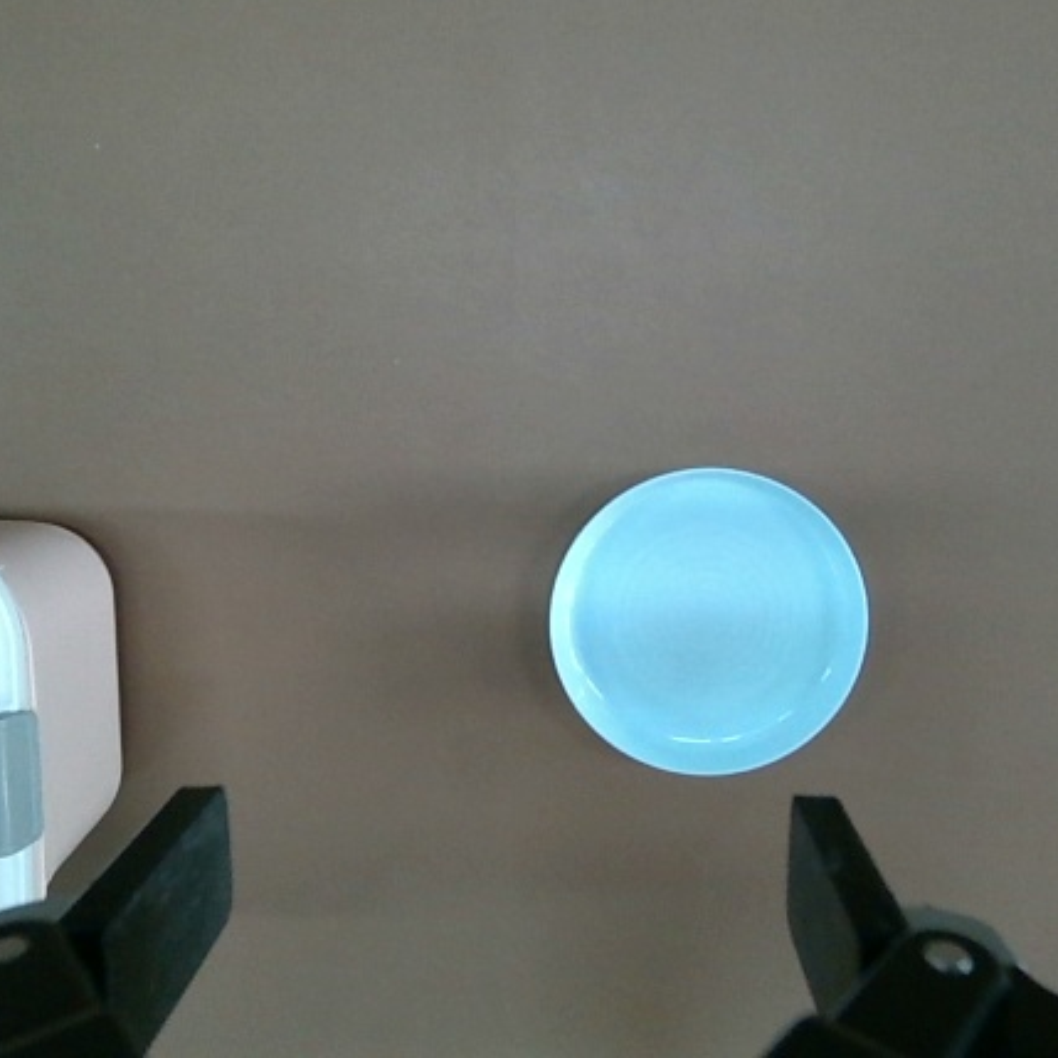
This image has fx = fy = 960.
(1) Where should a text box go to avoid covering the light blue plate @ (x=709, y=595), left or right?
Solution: left
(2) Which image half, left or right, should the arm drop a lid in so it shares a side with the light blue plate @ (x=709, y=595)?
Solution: right
